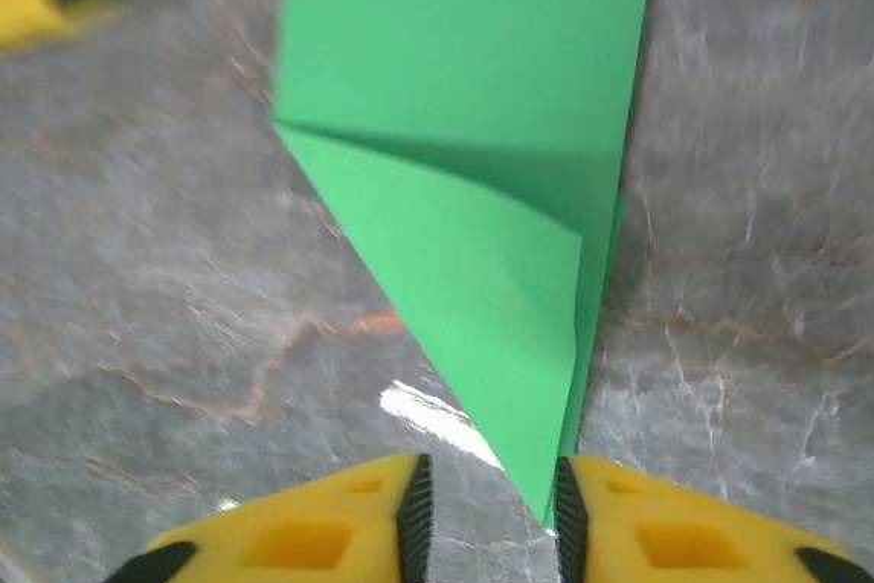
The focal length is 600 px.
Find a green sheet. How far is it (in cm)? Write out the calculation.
Pixel: (459, 38)
Edges: (303, 167), (613, 209)
Apparent span = sqrt((613 - 303)^2 + (209 - 167)^2) = 313 px
Actual span ≈ 8.3 cm
Depth = focal length * actual span / apparent span = 600 * 8.3 / 313 = 15.9 cm
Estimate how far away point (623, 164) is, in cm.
15.3
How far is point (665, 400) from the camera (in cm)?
15.0
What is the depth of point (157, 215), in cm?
23.1
